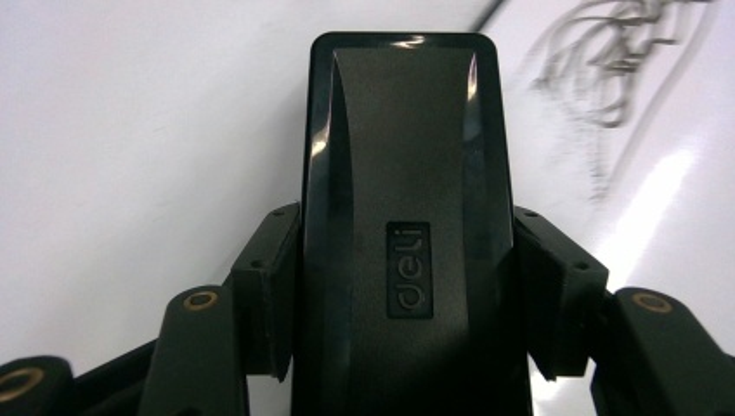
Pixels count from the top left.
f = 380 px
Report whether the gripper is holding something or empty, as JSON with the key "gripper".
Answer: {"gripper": "holding something"}
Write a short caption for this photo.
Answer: Gripper holding a black deli-branded object
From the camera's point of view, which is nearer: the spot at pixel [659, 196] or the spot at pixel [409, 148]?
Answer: spot at pixel [409, 148]
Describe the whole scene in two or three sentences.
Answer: Two black gripper jaws hold a black, rounded rectangular object with glossy edges and a matte center panel. Behind it is a shiny white surface with dark scribbled marks toward the upper right. Light reflects brightly off the surface on the right side.
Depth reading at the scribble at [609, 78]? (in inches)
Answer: 5.1
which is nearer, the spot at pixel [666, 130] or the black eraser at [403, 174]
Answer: black eraser at [403, 174]
